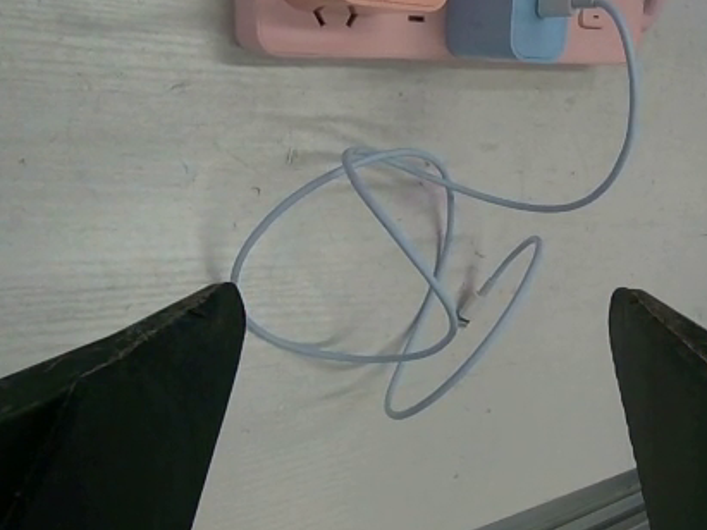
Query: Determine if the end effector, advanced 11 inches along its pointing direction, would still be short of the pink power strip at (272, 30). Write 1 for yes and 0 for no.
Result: 0
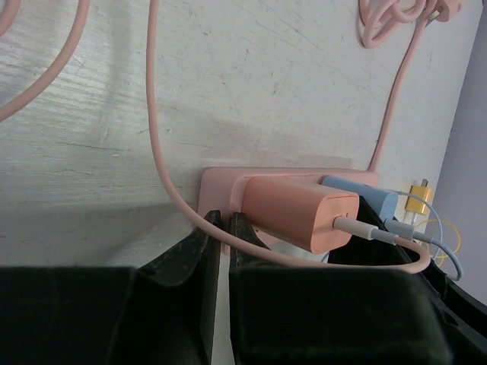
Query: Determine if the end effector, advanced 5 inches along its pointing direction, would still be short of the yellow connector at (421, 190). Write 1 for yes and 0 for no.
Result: 1
